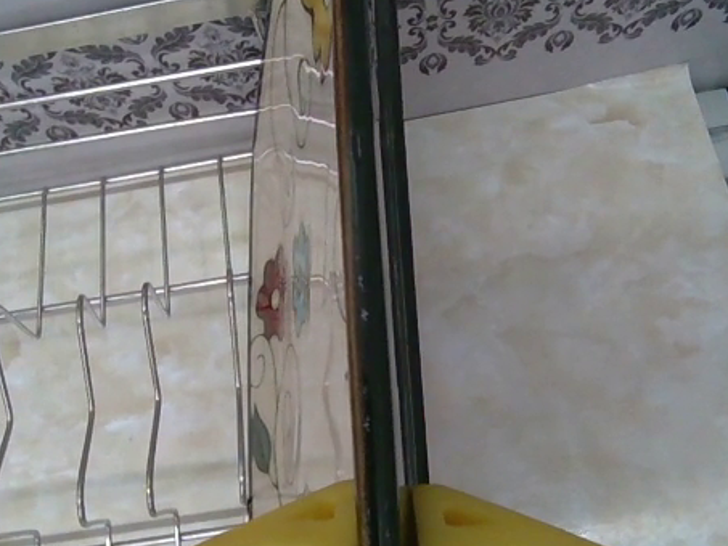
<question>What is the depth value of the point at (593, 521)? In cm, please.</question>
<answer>Approx. 27.0 centimetres</answer>
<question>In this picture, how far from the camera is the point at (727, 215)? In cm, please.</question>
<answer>Approx. 30.1 centimetres</answer>
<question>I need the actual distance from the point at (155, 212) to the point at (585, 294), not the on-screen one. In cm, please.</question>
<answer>Approx. 22.1 centimetres</answer>
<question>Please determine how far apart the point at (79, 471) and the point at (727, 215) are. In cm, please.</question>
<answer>Approx. 33.5 centimetres</answer>
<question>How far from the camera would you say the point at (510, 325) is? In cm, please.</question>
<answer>Approx. 29.7 centimetres</answer>
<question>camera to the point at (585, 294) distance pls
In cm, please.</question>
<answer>Approx. 29.8 centimetres</answer>
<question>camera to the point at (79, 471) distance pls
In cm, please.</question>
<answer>Approx. 30.1 centimetres</answer>
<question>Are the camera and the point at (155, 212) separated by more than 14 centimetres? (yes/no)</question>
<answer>Yes</answer>
